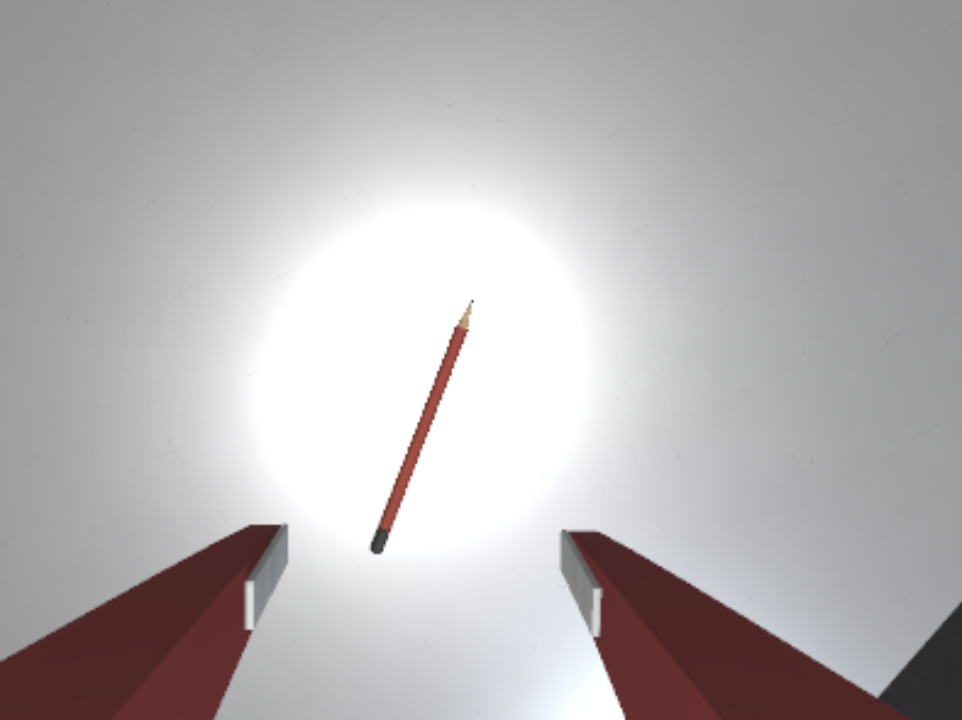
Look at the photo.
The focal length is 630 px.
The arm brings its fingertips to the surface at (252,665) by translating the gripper 9.9 cm left, 15.0 cm down and 19.3 cm forward.
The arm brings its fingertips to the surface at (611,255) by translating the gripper 9.8 cm right, 8.1 cm up and 18.5 cm forward.
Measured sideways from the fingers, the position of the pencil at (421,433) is 0.3 cm left.
